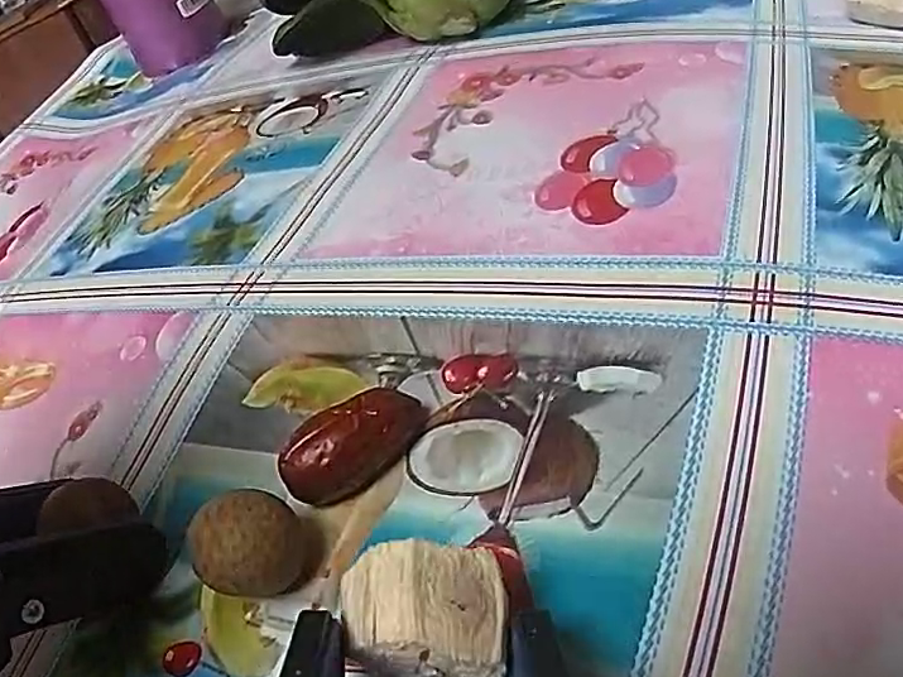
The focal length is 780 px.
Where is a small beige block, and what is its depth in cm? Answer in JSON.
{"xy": [422, 606], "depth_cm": 11.2}
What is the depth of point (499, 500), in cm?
15.1
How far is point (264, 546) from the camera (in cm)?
14.3
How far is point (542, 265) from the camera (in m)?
0.190
